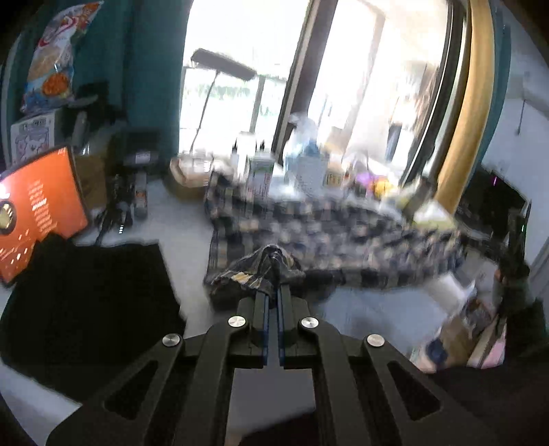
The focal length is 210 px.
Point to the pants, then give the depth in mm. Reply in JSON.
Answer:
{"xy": [329, 237], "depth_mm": 448}

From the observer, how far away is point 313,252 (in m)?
0.40

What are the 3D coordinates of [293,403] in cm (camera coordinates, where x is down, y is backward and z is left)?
(21.7, -18.9, -2.7)

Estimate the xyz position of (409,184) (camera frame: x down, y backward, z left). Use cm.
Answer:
(-24.9, -102.1, -80.6)

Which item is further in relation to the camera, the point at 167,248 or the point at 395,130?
the point at 395,130

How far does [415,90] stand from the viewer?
47.49 inches

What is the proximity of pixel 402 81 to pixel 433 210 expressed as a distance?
67.06 inches

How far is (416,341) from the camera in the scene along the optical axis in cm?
26.8

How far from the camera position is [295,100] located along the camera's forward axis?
22.28 inches

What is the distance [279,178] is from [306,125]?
7.60 inches

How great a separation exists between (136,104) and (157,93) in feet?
0.18

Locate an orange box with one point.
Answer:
[37, 212]

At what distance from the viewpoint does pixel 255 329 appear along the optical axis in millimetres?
75

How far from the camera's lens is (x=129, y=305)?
219 mm

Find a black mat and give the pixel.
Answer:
[89,301]

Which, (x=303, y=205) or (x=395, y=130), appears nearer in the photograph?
(x=303, y=205)

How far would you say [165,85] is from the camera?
0.34 m

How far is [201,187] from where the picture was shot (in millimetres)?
429

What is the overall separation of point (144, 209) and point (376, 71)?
254.5 centimetres

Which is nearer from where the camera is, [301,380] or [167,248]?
[301,380]
